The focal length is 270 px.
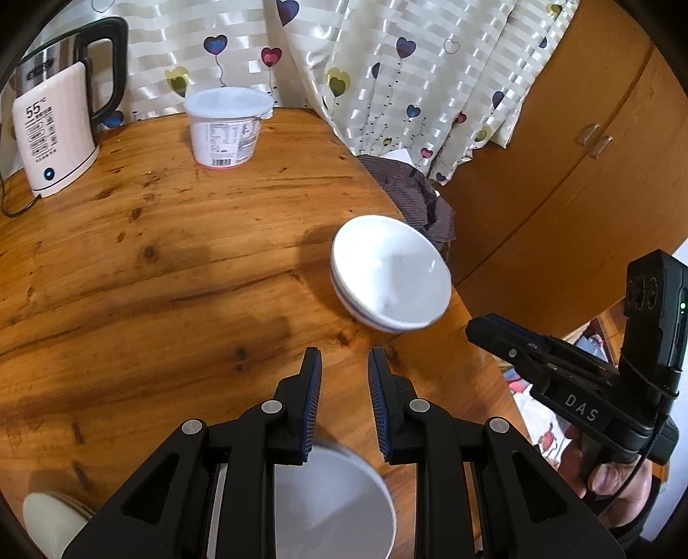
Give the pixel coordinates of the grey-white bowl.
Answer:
(331, 508)

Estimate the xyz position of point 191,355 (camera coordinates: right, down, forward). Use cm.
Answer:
(-11.9, 5.3, 18.1)

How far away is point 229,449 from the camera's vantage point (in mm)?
65

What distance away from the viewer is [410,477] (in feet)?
0.594

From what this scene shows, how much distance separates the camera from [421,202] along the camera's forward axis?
67.2 centimetres

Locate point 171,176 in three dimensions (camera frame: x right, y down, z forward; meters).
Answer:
(-0.220, -0.144, 0.266)

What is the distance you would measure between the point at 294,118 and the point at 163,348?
47.2cm

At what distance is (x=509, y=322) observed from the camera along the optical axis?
168mm

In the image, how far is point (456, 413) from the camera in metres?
0.227

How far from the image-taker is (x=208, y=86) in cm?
36.7

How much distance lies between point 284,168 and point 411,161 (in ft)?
2.111

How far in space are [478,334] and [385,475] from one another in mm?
137

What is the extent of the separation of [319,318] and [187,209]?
0.191m

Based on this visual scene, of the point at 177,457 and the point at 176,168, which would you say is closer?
the point at 177,457

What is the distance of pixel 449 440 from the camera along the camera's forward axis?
0.061m

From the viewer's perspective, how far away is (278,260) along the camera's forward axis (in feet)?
0.835

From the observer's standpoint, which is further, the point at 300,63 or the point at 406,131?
the point at 406,131

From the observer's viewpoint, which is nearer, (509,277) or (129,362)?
(129,362)
